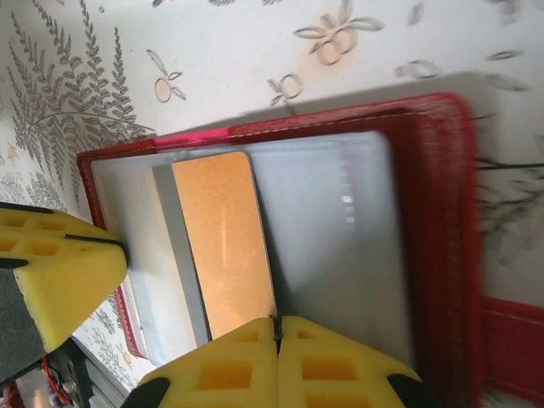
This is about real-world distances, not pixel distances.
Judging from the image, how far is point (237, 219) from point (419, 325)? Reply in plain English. 5.2 cm
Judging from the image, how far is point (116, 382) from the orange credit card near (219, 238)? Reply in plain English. 21.8 cm
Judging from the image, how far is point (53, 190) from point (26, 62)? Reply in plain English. 7.3 cm
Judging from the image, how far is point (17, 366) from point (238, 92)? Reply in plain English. 11.9 cm
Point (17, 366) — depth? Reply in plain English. Its depth is about 12.0 cm.
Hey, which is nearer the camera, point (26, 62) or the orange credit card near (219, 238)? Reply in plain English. It looks like the orange credit card near (219, 238) is nearer.
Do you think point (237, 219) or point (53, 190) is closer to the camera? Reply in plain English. I'd say point (237, 219).
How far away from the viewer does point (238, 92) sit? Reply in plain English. 9.5 cm.
